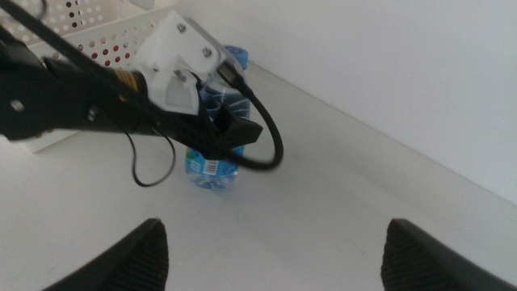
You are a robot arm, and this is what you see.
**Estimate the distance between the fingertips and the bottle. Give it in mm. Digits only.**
305

